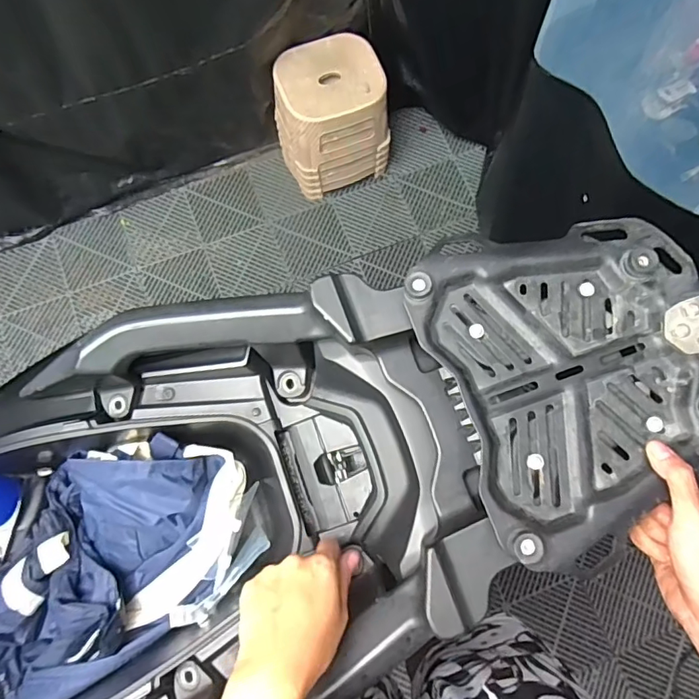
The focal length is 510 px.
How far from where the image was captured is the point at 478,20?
1132mm

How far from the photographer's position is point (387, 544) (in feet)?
1.58

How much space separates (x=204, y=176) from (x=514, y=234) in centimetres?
96.0

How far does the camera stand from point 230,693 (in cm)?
35.7

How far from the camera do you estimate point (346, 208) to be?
5.000 ft

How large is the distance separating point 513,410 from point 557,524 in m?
0.10

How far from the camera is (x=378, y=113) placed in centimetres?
128.8

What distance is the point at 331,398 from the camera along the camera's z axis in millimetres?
525

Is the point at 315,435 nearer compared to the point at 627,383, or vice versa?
the point at 627,383

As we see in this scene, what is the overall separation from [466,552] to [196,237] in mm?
1325

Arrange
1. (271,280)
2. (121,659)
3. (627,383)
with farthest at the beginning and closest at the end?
(271,280), (121,659), (627,383)

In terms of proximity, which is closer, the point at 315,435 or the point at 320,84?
the point at 315,435

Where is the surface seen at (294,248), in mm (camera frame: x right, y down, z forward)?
(-163, -300, 1514)

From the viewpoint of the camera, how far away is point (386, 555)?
482 millimetres

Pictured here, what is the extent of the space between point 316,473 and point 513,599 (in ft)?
3.29

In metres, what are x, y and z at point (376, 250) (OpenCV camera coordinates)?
(0.080, -0.288, 1.489)

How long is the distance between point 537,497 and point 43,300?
4.886 feet

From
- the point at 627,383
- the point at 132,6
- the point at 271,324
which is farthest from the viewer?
the point at 132,6

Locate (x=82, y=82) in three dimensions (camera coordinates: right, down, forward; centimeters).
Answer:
(-55.1, -54.9, 105.4)

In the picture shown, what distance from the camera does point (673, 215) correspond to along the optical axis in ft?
2.61

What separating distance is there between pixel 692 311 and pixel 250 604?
43.5 cm

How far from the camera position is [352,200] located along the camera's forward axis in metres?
1.53
